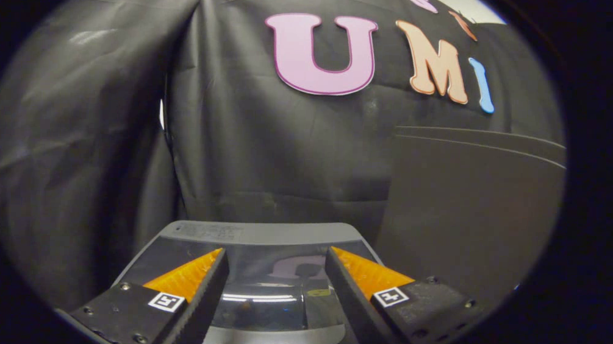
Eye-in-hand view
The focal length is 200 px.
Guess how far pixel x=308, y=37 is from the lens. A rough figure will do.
It's 40 cm away.
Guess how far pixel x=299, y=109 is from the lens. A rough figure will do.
It's 45 cm away.
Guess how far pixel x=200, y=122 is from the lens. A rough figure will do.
It's 43 cm away.
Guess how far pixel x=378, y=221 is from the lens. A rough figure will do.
It's 56 cm away.
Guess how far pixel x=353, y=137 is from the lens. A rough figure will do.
It's 49 cm away.
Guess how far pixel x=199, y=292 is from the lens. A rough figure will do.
It's 7 cm away.
